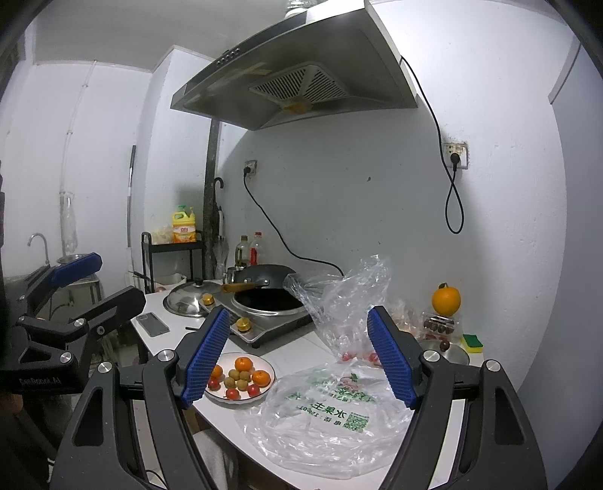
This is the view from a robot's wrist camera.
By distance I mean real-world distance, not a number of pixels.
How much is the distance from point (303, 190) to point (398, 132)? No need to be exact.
Straight-line distance, point (303, 190) to point (398, 132): 49 cm.
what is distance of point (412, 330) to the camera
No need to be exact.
From the viewpoint of this photo, point (412, 330) is 61 cm away.
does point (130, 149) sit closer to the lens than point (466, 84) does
no
